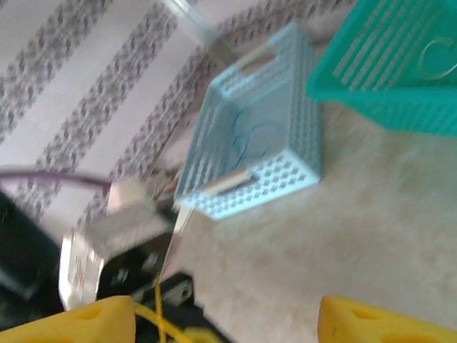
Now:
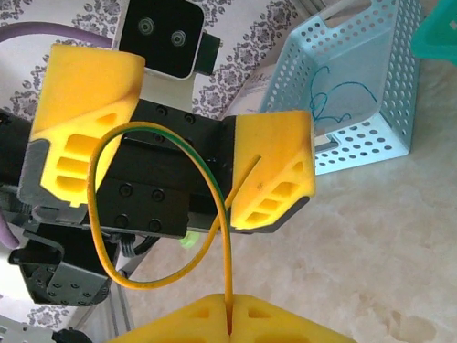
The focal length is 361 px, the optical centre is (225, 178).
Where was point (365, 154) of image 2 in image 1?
[283, 186]
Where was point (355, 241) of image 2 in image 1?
[284, 264]
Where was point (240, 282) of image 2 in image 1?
hidden
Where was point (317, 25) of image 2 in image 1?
[233, 74]
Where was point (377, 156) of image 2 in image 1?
[294, 187]
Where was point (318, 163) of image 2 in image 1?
[245, 198]
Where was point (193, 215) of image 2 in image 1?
moved
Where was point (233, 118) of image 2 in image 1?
moved
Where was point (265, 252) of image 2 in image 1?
[206, 288]
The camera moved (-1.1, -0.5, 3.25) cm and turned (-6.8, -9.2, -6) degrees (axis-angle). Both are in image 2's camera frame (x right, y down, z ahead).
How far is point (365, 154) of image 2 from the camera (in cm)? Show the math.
Match in image 1: (283, 186)
Lens distortion: small
Corrected for the turn = (283, 186) rotated by (6.8, 9.2, 6) degrees = (346, 152)
Parallax in x = 346 − 365 = -19 px
Pixels from centre = 346 − 225 = 121 px
Depth = (focal length × move right − pixels from centre × move ahead) / parallax = (361 × (-1.1) − 121 × 3.25) / (-19) = (-397.1 − 393.25) / (-19) = -790.35 / (-19) = 41.6 cm
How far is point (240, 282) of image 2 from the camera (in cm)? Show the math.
Match in image 1: hidden, so can't triangulate
Estimated depth ≈ 48.4 cm
